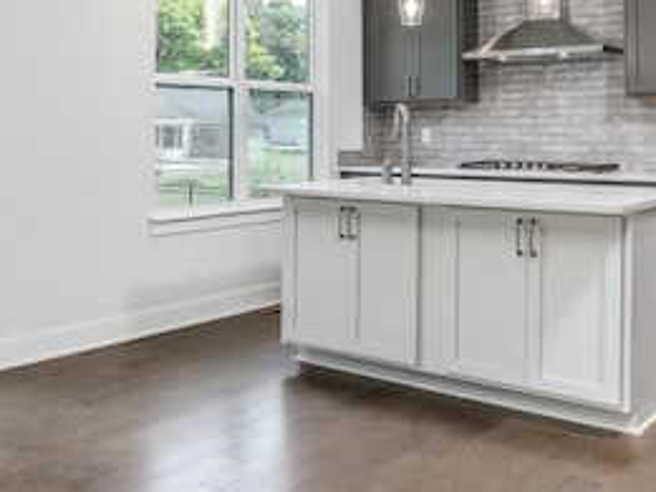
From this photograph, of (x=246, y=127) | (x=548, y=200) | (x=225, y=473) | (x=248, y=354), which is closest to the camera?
(x=225, y=473)

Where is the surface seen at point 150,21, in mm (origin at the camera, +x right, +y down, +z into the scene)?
(-1027, -1304, 4796)

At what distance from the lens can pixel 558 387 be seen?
379cm

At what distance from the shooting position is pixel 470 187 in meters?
4.26

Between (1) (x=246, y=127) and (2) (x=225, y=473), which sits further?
(1) (x=246, y=127)

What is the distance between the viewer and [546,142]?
6.48 metres

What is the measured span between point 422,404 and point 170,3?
2797mm

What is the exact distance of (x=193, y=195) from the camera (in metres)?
5.42

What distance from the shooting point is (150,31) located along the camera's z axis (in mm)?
4804

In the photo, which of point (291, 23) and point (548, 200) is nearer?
point (548, 200)

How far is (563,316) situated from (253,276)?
254 cm

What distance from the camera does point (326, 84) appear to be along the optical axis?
644 centimetres

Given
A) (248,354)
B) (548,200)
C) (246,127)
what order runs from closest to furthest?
1. (548,200)
2. (248,354)
3. (246,127)

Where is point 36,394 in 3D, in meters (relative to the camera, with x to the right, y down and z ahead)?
(-1.30, 0.67, 3.77)

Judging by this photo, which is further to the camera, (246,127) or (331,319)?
(246,127)

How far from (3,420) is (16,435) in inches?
7.6

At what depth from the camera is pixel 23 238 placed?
164 inches

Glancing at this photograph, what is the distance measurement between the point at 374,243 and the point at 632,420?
1.22m

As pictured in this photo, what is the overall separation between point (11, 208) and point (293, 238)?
4.70ft

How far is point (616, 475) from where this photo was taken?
3.32 meters

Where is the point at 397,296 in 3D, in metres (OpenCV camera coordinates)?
(0.29, 0.22, 4.11)

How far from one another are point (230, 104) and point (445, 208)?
7.19 feet

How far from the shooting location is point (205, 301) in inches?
213
